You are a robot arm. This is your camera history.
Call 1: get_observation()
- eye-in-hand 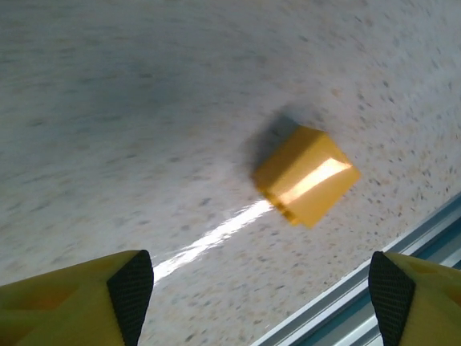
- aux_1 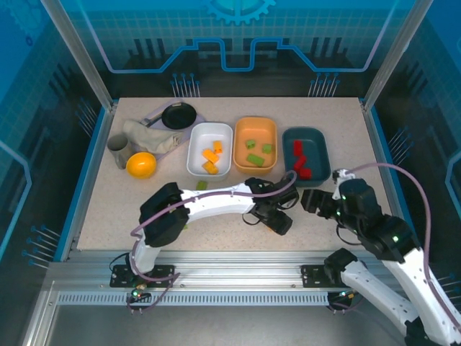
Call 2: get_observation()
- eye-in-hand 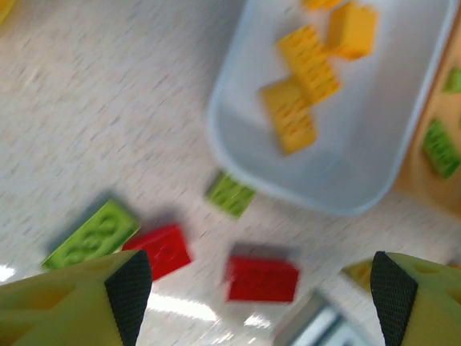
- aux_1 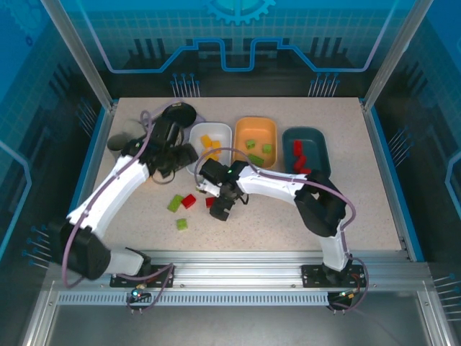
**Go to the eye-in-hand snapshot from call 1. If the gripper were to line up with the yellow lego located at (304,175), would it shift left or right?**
right

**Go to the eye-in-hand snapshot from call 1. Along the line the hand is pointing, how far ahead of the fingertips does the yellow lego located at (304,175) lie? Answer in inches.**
2.4 inches

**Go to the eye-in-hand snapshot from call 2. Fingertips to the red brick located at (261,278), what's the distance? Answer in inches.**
7.4 inches

